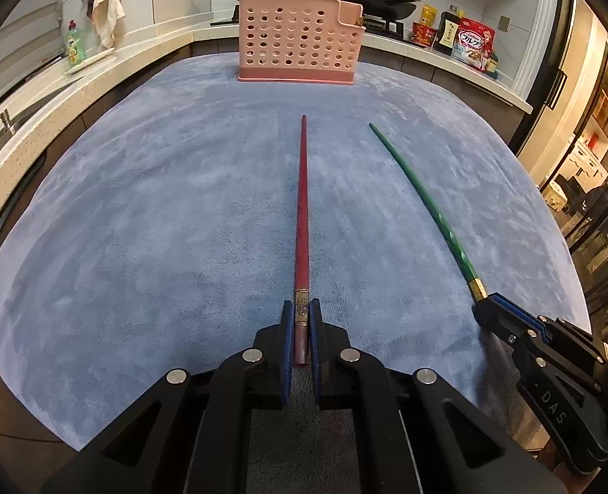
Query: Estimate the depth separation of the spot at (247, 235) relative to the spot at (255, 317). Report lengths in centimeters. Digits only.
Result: 2.7
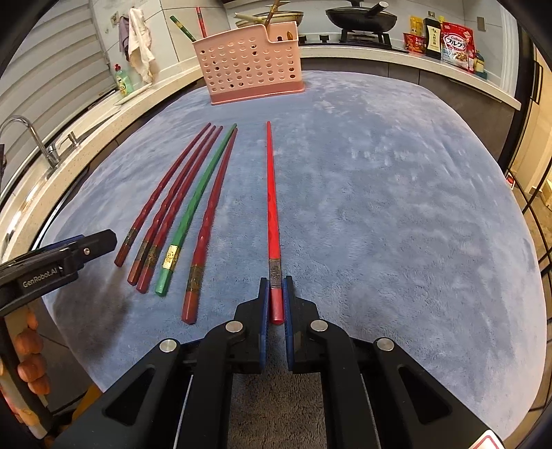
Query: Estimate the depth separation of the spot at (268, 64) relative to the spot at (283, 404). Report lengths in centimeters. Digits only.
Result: 20.2
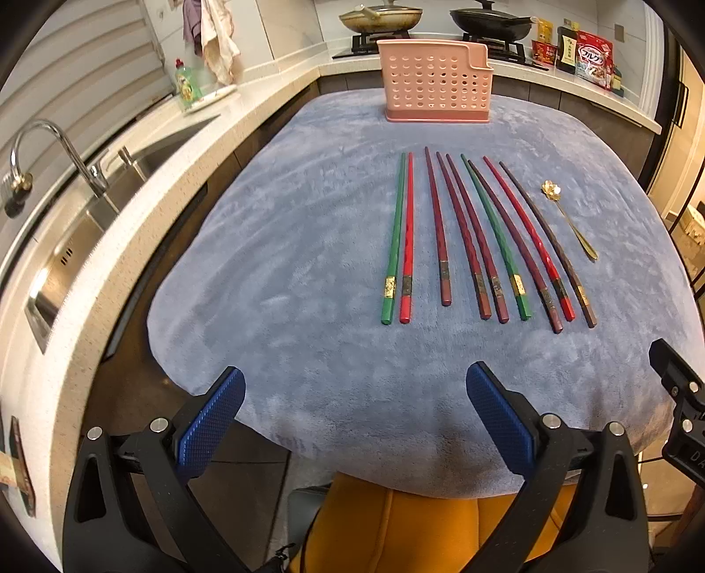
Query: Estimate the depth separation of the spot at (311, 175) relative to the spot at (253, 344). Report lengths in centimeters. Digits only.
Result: 11.7
